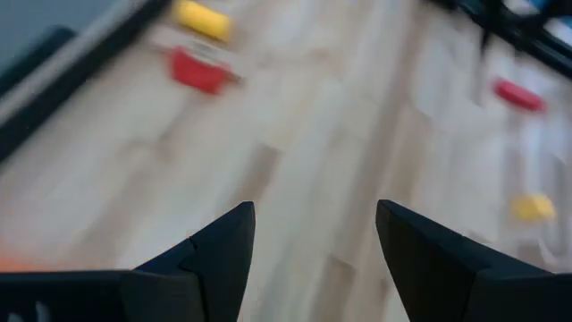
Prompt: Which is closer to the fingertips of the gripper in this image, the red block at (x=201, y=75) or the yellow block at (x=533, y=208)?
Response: The red block.

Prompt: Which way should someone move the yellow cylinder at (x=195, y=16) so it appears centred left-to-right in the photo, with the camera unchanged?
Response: Right.

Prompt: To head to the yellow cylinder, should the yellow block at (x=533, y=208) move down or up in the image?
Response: Up.

